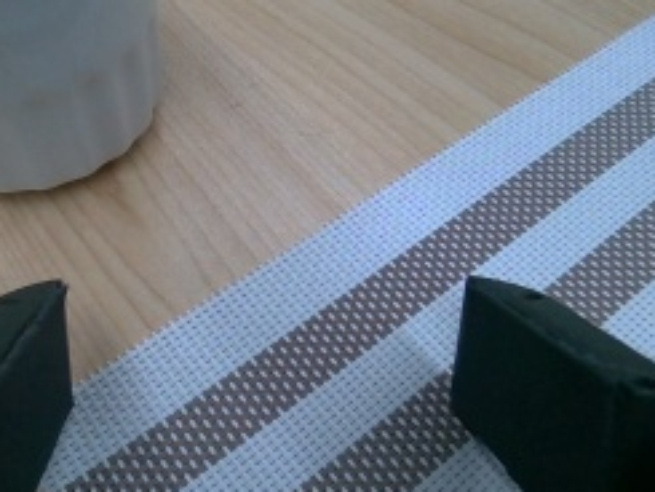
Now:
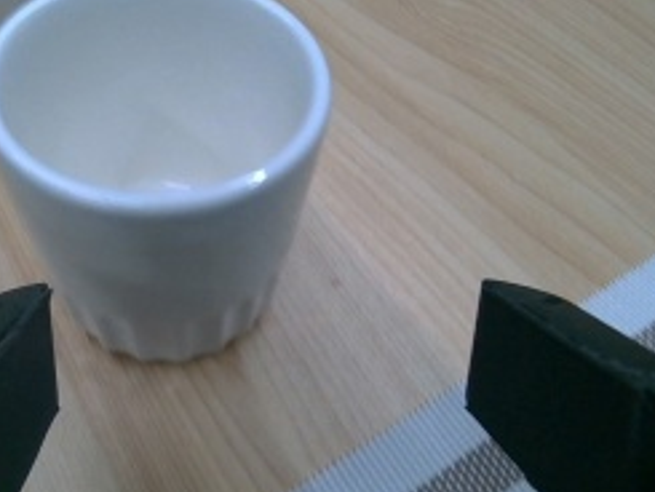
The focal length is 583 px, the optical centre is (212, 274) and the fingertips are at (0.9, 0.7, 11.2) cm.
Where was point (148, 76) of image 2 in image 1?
out of view
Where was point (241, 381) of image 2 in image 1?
[123, 209]
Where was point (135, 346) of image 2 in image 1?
out of view
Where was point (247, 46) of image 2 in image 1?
out of view
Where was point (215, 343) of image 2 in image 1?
[83, 167]
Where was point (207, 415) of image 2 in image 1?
[82, 248]
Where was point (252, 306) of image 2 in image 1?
[115, 107]
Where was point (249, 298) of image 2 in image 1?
[102, 78]
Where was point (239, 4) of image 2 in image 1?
out of view
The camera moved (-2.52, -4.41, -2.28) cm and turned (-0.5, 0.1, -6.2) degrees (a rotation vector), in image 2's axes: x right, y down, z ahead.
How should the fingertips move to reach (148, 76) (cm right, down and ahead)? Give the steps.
Same point in image 1: out of view, so can't triangulate
Estimated depth ≈ 13.8 cm
Right of the camera = (x - centre x) · depth / focal length = (148 - 212) · 13.8 / 583 = -1.5 cm
Down from the camera = (y - centre y) · depth / focal length = (76 - 274) · 13.8 / 583 = -4.7 cm
From the fingertips = (right, down, depth) - fingertips = (-1.5, -4.7, 13.8) - (0.9, 0.7, 11.2) = (-2.4, -5.4, 2.6) cm
Is that point where the fingertips would close? no
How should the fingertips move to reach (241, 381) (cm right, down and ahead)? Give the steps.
Same point in image 1: (123, 209)
Lens distortion: small
Without the rotation = (123, 209) rotated by (0.5, -0.1, 6.2) degrees = (130, 195)
Disparity in y = 195 - 381 = -186 px
Pixels from centre = 195 - 274 = -79 px
Depth = (focal length · move down - pixels from centre · move ahead) / disparity = (583 · (-4.41) - (-79) · (-2.28)) / (-186) = (-2571.03 - 180.12) / (-186) = -2751.15 / (-186) = 14.8 cm
Right of the camera = (x - centre x) · depth / focal length = (241 - 212) · 14.8 / 583 = 0.7 cm
Down from the camera = (y - centre y) · depth / focal length = (381 - 274) · 14.8 / 583 = 2.7 cm
From the fingertips = (right, down, depth) - fingertips = (0.7, 2.7, 14.8) - (0.9, 0.7, 11.2) = (-0.2, 2.0, 3.6) cm
Is that point where the fingertips would close? no
